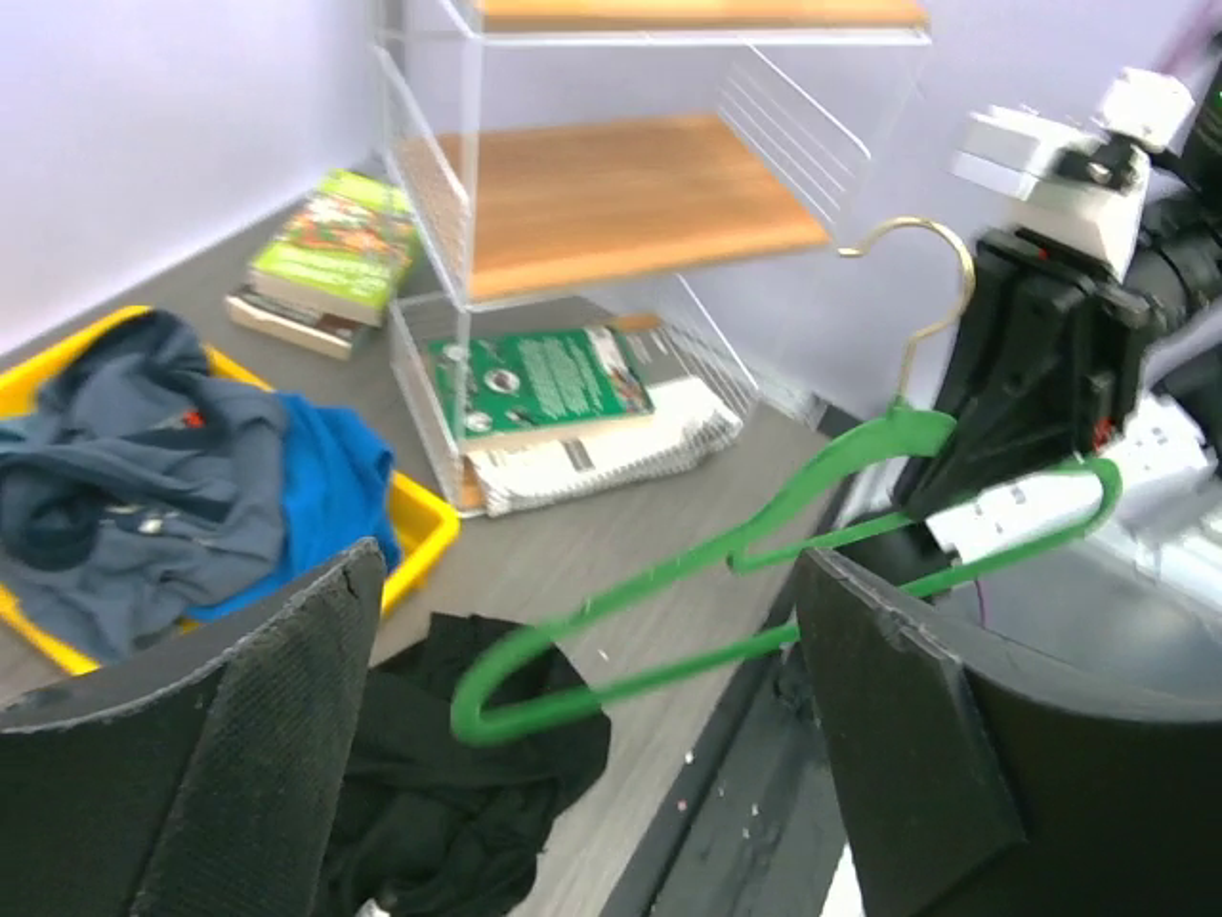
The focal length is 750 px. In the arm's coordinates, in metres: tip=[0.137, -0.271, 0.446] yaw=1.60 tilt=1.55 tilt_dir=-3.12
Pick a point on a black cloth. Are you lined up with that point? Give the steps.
Black cloth: pixel (443, 820)
Spot straight below the gripper: (498, 905)
Offset right in the image ≈ -0.039 m
Offset up in the image ≈ 0.038 m
Image right, in the arm's axes = (cos(yaw), sin(yaw)) = (cos(1.60), sin(1.60)) = (-0.029, 1.000)
Image up, in the arm's axes = (-sin(yaw), cos(yaw)) = (-1.000, -0.029)
Move = offset right · image right + offset up · image up = -0.039 · (-0.029, 1.000) + 0.038 · (-1.000, -0.029) = (-0.037, -0.040) m
New position = tip + move = (0.137, -0.271) + (-0.037, -0.040) = (0.100, -0.311) m
Distance to move = √((-0.037)² + (-0.040)²) = 0.054 m
Lined up (within 0.02 m)? 0.054 ≥ 0.02, so no
